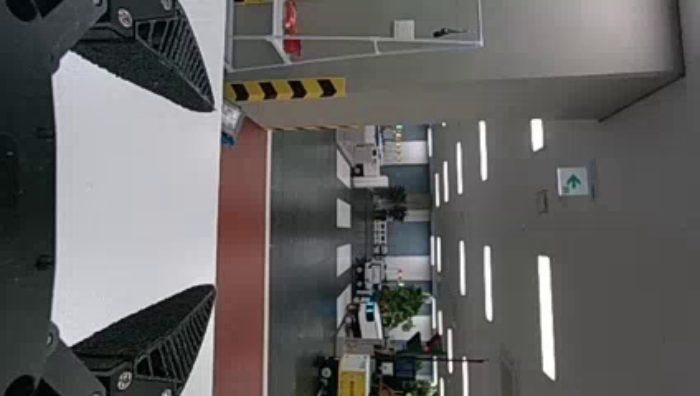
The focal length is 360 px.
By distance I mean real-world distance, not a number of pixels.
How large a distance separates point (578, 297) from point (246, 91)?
3189mm

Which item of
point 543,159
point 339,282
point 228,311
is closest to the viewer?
point 228,311

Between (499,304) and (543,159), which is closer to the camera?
(543,159)

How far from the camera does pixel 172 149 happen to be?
1.549 feet

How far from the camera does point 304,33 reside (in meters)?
2.244

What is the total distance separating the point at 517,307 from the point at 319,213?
9.825 ft

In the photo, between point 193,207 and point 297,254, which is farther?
point 297,254

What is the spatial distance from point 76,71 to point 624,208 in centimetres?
303.3

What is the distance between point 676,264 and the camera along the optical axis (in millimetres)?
2034

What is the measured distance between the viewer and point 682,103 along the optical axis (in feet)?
6.482

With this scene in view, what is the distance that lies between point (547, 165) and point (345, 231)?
15.397 ft

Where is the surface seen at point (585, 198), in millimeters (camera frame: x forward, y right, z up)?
(3000, 1938, -20)

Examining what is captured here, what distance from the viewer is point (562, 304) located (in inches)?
135.08

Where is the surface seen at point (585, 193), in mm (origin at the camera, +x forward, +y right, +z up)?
(2834, 1831, 21)

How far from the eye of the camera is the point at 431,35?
215.1 cm

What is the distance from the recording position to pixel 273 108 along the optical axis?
248.9 cm

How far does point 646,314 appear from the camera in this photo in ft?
7.459

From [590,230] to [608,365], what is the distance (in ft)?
3.381

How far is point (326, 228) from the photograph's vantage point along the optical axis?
18.808ft

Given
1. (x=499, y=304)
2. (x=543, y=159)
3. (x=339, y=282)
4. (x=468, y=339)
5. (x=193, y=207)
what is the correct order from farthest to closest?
1. (x=468, y=339)
2. (x=339, y=282)
3. (x=499, y=304)
4. (x=543, y=159)
5. (x=193, y=207)

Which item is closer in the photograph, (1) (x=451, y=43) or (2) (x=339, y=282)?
(1) (x=451, y=43)

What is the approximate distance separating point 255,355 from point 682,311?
2851 mm

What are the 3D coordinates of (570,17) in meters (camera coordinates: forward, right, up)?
(2.056, 1.245, 1.039)
